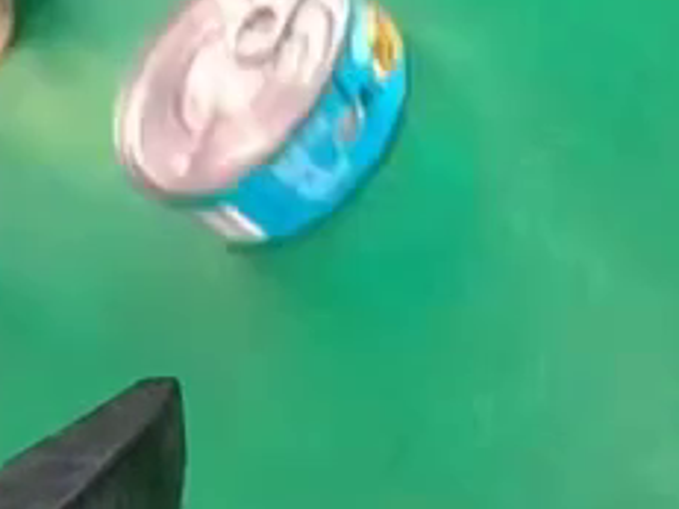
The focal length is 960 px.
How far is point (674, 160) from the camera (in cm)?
21.2
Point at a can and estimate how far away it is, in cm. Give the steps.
Pixel: (266, 89)
Opposite edges: (165, 201), (365, 2)
Size in pixels = √((365 - 165)² + (201 - 2)²) = 282 px
Physical size ≈ 7.5 cm
Depth = focal length × physical size / size in pixels = 960 × 7.5 / 282 = 25.5 cm
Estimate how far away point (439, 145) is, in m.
0.254
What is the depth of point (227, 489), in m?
0.244
